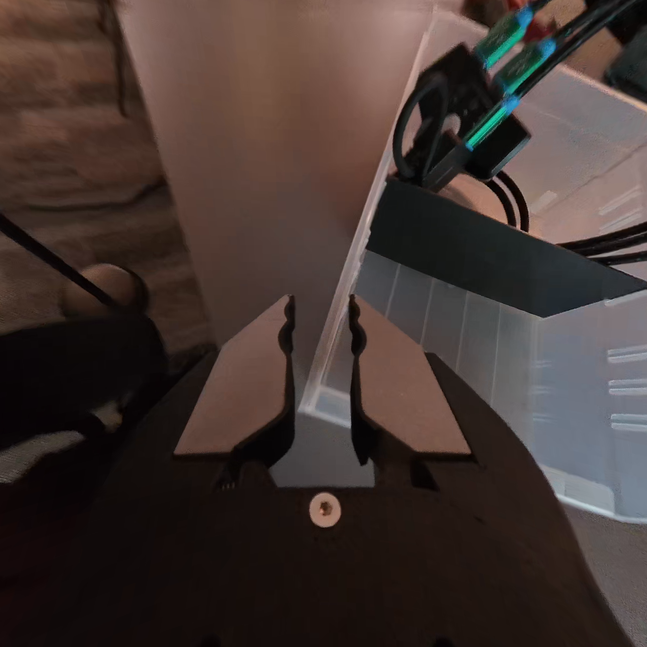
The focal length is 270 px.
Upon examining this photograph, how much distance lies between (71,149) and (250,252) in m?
1.39

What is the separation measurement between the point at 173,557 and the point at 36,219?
1407 mm

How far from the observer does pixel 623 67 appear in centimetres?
31.3

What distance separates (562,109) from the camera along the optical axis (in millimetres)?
213

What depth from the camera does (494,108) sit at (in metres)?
0.15

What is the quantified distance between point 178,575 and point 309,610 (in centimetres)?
2.1

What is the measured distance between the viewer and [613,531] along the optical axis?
209 millimetres

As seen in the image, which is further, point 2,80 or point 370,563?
point 2,80

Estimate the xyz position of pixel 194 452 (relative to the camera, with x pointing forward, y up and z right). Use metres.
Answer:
(0.063, -0.030, -0.030)

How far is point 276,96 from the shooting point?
0.28 metres

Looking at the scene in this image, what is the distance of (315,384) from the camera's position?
0.16m

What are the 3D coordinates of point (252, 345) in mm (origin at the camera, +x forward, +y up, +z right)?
(98, -8, -26)

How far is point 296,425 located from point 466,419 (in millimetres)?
143

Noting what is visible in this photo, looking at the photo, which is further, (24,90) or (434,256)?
(24,90)

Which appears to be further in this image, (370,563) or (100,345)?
(100,345)

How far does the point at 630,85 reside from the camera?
32.1 centimetres

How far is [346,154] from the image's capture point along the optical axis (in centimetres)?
27.9
